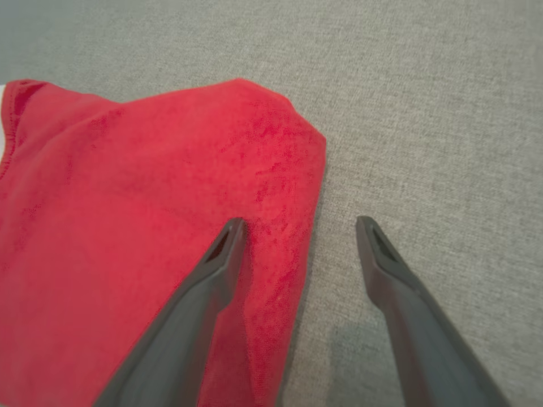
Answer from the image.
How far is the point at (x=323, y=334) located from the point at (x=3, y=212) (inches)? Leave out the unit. 7.0
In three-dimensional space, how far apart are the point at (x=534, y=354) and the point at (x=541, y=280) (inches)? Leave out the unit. 1.0
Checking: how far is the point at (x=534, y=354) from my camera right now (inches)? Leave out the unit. 3.4
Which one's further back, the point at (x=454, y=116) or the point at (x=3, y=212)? point at (x=3, y=212)
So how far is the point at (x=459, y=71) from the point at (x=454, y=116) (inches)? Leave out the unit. 1.1
